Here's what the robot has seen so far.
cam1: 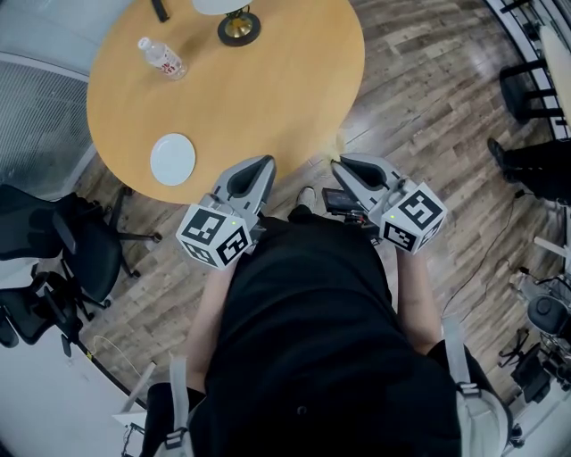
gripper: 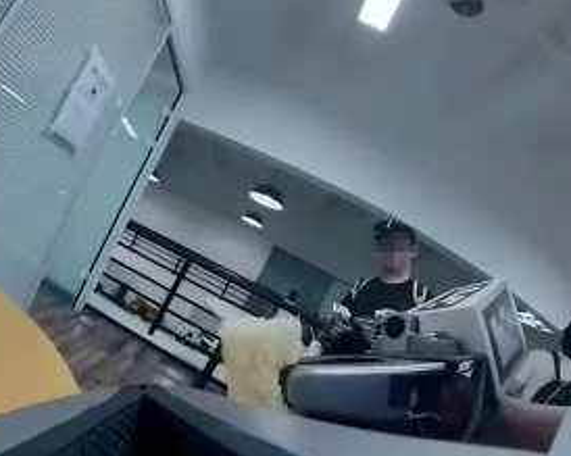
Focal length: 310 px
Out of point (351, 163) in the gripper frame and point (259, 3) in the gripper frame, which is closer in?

point (259, 3) in the gripper frame

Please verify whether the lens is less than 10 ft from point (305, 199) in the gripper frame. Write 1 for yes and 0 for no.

0

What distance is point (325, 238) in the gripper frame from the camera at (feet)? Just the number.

14.8

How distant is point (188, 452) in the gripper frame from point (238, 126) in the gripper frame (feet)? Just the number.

9.5

